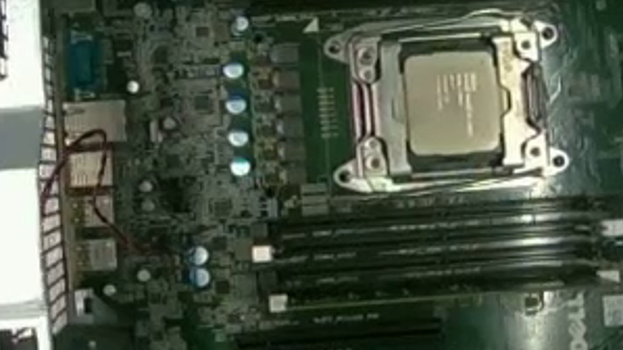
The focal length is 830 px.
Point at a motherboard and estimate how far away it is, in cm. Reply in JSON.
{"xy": [415, 167], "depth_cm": 35.3}
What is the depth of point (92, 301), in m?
0.34
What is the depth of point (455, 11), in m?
0.36
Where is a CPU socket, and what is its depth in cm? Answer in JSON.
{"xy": [446, 92], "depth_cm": 35.2}
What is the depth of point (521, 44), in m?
0.36
